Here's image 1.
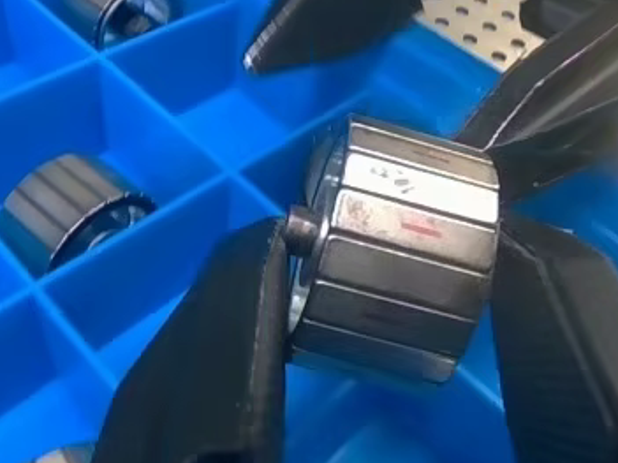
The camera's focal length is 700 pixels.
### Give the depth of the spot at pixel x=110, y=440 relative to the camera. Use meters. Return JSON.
{"estimate_m": 0.064}

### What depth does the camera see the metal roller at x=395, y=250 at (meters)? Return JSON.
{"estimate_m": 0.089}

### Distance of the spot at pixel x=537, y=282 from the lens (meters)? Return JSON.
{"estimate_m": 0.079}

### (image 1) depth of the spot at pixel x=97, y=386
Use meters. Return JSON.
{"estimate_m": 0.144}

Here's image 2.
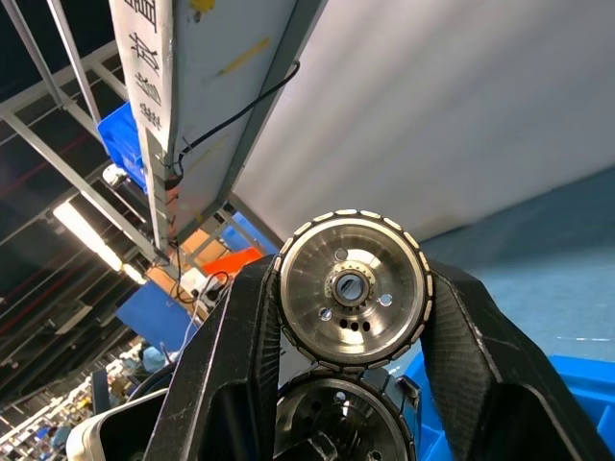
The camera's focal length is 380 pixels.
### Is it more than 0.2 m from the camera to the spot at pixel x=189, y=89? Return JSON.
{"estimate": true}

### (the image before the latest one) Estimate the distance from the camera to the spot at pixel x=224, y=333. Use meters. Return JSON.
{"estimate_m": 0.072}

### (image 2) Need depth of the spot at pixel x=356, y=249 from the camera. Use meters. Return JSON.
{"estimate_m": 0.094}

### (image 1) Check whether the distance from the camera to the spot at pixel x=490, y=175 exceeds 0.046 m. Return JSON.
{"estimate": true}

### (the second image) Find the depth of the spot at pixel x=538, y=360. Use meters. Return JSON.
{"estimate_m": 0.063}

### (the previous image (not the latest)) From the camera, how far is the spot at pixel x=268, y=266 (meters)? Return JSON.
{"estimate_m": 0.084}

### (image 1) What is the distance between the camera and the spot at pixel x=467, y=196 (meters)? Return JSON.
{"estimate_m": 0.093}

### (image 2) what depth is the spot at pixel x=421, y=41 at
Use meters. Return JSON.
{"estimate_m": 0.508}

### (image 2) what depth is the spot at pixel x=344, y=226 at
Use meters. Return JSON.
{"estimate_m": 0.091}

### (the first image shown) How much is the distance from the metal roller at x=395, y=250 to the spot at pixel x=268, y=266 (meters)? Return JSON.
{"estimate_m": 0.017}

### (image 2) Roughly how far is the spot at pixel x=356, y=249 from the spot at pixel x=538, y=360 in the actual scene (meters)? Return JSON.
{"estimate_m": 0.044}

